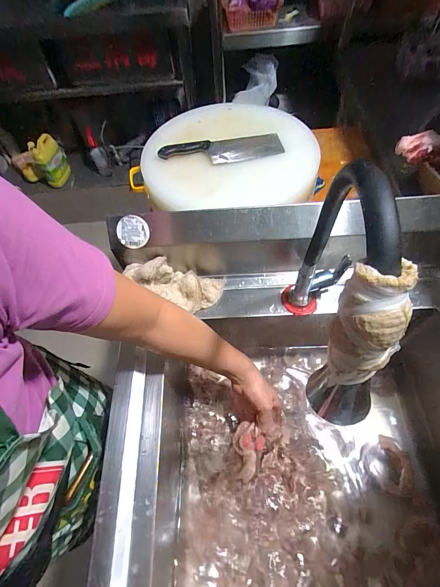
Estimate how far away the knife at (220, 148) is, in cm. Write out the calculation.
Edges: (158, 157), (282, 145)
Physical span across the line of sight ≈ 28.4 cm
Span in pixels = √((282 − 158)² + (157 − 145)²) = 125 px
Focal length ≈ 300 px
Depth = focal length × physical span / span in pixels = 300 × 28.4 / 125 = 68.2 cm
